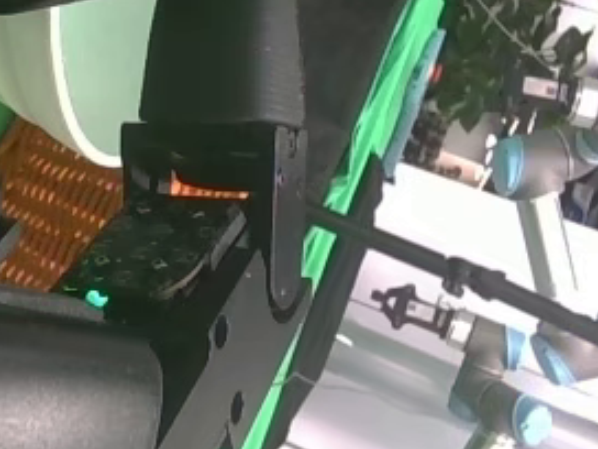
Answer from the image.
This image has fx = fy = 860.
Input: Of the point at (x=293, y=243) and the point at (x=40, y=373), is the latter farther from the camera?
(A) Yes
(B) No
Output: B
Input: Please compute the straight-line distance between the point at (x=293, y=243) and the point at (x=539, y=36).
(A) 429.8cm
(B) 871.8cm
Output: A
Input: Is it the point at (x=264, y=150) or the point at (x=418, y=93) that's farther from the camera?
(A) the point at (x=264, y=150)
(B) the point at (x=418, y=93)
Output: B
